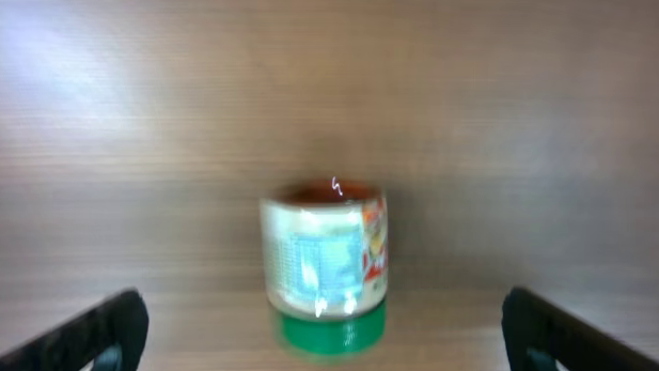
Operator: Need depth of the spot at pixel (369, 319) from the camera. [cm]
Robot: 19.4 centimetres.
Operator: Give me the depth of the spot at pixel (496, 9). [cm]
Robot: 22.7 centimetres.
Operator: Is the spot at pixel (210, 323) in excess of 50 centimetres from the lens?
Robot: No.
